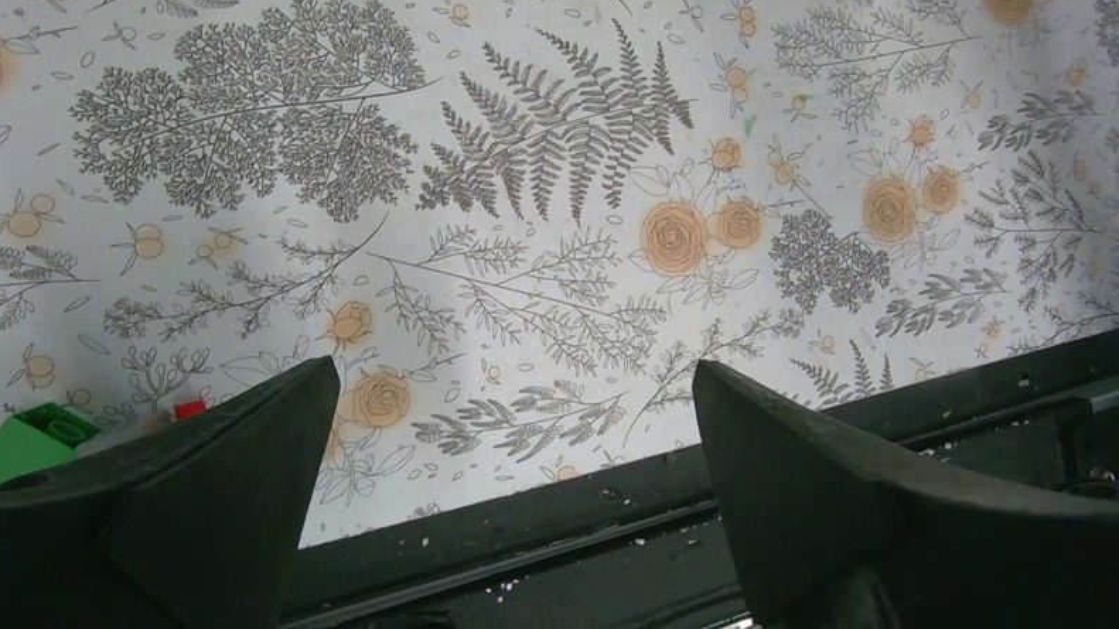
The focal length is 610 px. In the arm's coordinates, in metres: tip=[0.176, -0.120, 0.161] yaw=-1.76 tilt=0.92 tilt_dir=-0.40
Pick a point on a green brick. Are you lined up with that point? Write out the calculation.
Green brick: at (19, 445)
Where the gripper would land if it went straight down: (434, 340)
Gap right in the image: about -0.160 m
Gap up in the image: about -0.037 m
Image right, in the arm's axes = (cos(yaw), sin(yaw)) = (cos(-1.76), sin(-1.76)) = (-0.188, -0.982)
Image up, in the arm's axes = (-sin(yaw), cos(yaw)) = (0.982, -0.188)
Move = gap right * image right + gap up * image up = -0.160 * (-0.188, -0.982) + (-0.037) * (0.982, -0.188) = (-0.006, 0.164) m
Goal = tip + move = (0.176, -0.120) + (-0.006, 0.164) = (0.170, 0.044) m
Distance to move = sqrt((-0.006)^2 + 0.164^2) = 0.164 m
Lined up (within 0.02 m)? 0.164 >= 0.02, so no
